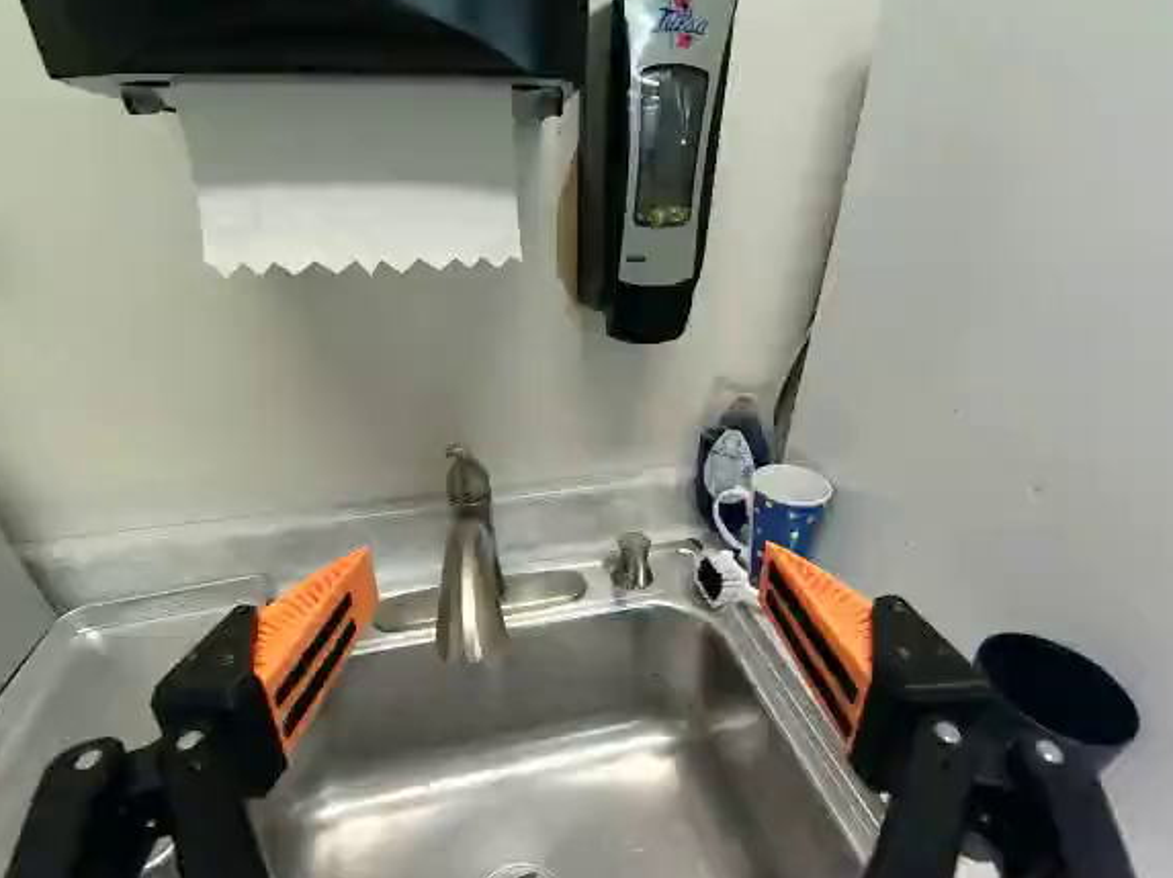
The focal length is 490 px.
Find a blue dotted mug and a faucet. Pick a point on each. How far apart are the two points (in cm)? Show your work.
Blue dotted mug: at (787, 496), depth ≈ 57.4 cm
Faucet: at (469, 619), depth ≈ 34.8 cm
Offset across the image ≈ 33.7 cm
Depth offset = 57.4 − 34.8 = 22.6 cm
Total distance = √(offset across the image² + depth offset²) = √(33.7² + 22.6²) = 40.6 cm
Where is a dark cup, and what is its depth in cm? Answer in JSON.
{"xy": [1057, 690], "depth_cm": 33.9}
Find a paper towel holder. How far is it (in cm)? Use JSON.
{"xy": [132, 15], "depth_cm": 23.2}
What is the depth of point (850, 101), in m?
0.512
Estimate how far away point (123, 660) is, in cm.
54.9
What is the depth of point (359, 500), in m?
0.634
